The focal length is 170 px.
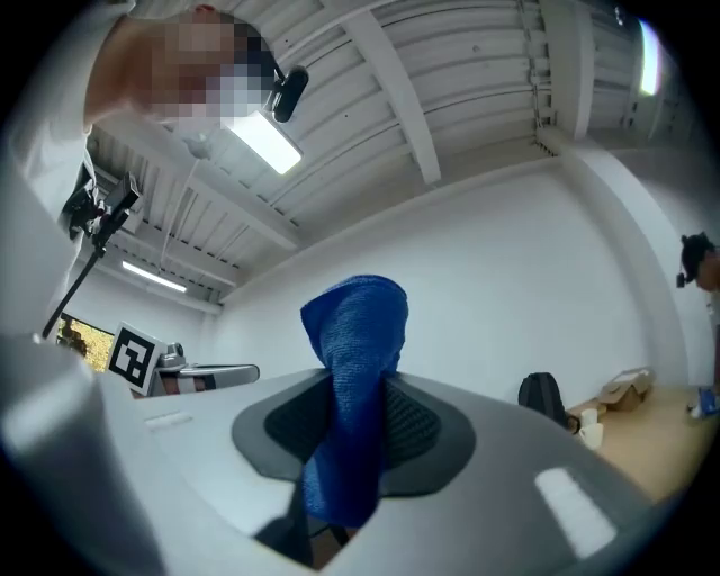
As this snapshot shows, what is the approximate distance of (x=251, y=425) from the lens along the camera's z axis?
0.045 metres

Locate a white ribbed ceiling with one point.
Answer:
(474, 80)
